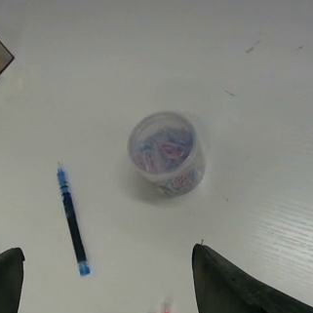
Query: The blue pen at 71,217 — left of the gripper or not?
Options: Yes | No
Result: Yes
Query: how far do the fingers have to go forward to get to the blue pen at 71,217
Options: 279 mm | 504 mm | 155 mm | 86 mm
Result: 155 mm
